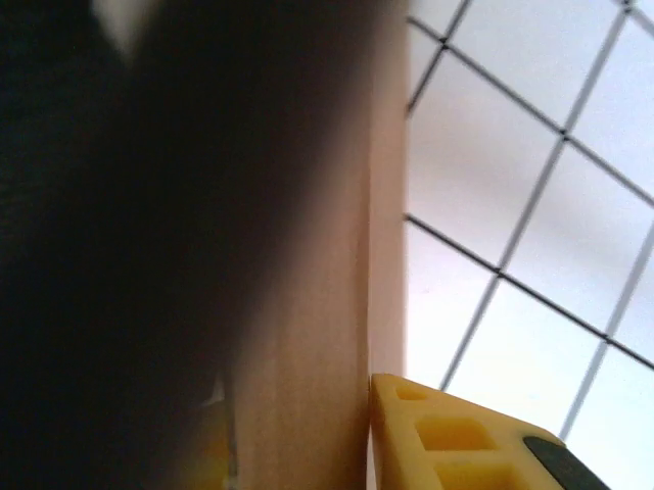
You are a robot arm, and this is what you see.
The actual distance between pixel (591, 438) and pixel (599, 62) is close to 25.3 cm.
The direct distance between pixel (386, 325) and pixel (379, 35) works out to 16.5 cm.
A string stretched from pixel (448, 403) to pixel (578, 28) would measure 28.7 cm.
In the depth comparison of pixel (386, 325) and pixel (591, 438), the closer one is pixel (386, 325).
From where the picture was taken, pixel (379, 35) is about 22.6 cm away.
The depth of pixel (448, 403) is 7.5 cm.
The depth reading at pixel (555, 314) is 26.2 cm.
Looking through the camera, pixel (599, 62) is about 26.3 cm away.
